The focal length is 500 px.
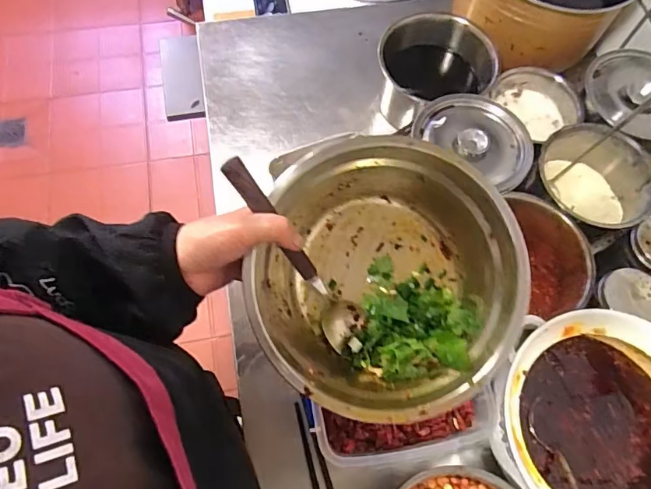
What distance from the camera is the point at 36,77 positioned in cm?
169.2

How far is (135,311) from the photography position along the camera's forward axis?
14.12 inches

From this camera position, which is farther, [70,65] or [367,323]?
[70,65]

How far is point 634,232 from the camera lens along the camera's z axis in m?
0.533

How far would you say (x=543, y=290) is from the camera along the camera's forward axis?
571 mm

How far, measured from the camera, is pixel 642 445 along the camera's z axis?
0.494m

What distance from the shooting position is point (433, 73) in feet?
2.367

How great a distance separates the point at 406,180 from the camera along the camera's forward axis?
431 millimetres

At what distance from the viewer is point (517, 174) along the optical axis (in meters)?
0.558

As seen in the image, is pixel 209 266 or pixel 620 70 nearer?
pixel 209 266

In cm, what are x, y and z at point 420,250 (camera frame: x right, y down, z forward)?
(8.6, 0.5, 45.2)

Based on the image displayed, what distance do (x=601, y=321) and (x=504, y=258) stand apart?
16.4cm

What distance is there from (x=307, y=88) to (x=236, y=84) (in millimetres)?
103

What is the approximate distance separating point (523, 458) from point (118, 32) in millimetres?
1882

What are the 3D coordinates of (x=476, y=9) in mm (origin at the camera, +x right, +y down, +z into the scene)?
(206, -321, 679)

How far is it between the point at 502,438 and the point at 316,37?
59.5cm

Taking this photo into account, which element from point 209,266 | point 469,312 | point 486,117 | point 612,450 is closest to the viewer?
point 209,266

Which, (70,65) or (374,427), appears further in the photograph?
(70,65)

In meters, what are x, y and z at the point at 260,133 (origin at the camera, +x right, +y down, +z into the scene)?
(-0.091, -0.155, 0.693)

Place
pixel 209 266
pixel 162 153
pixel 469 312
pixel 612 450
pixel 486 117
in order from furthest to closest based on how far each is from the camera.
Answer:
1. pixel 162 153
2. pixel 486 117
3. pixel 612 450
4. pixel 469 312
5. pixel 209 266

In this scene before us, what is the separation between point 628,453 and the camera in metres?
0.489

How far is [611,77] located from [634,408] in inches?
15.55

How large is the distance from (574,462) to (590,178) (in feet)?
1.118
